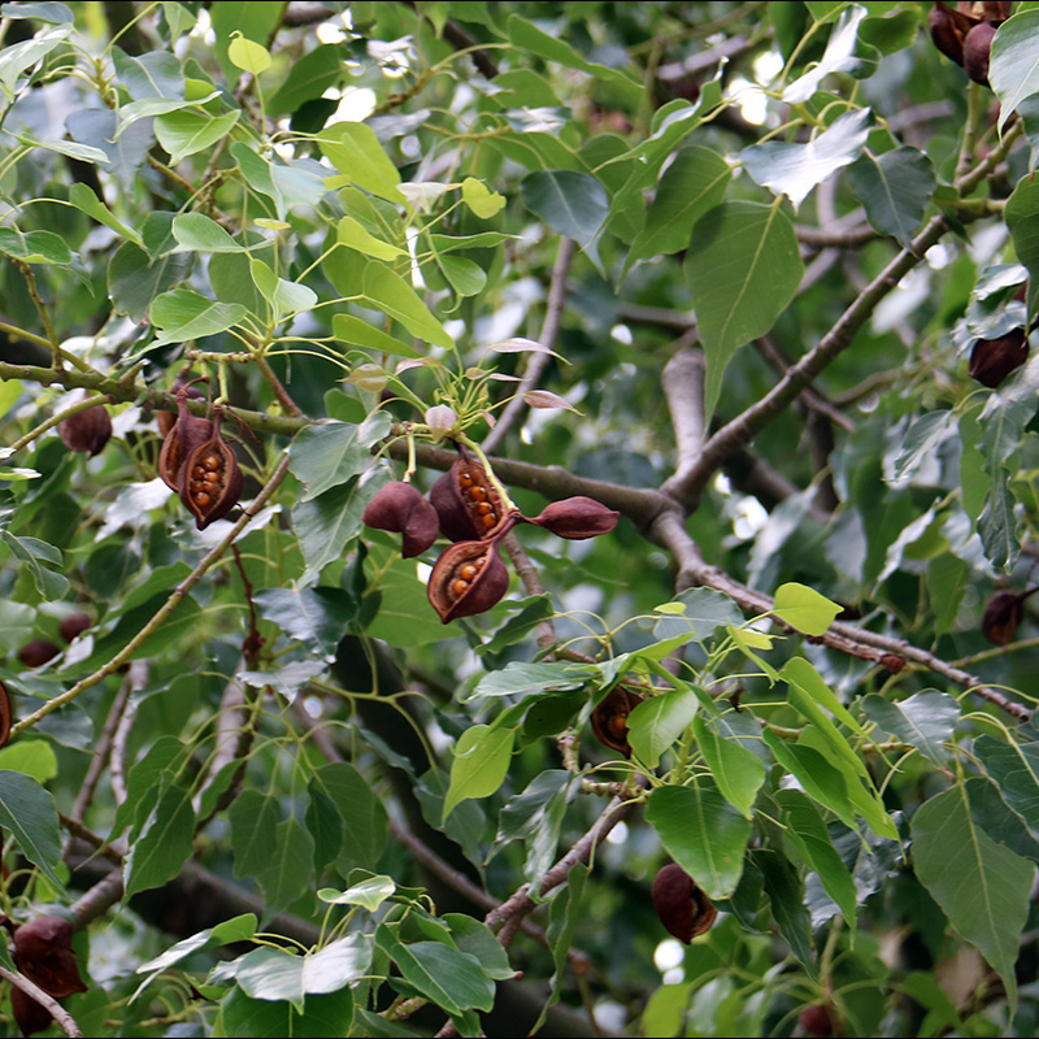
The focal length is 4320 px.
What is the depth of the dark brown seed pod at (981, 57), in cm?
213.4
